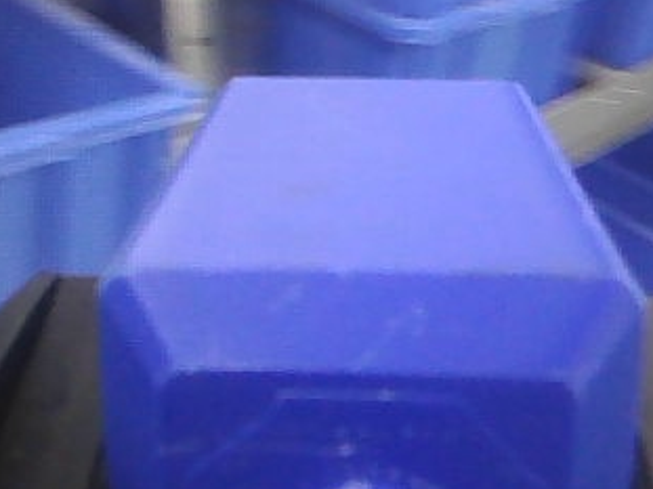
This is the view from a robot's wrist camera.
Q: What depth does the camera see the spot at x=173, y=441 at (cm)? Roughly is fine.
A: 8 centimetres
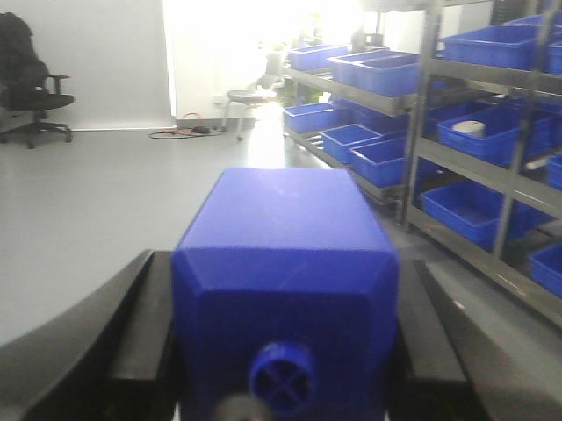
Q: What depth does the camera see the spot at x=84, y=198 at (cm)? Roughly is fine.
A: 269 centimetres
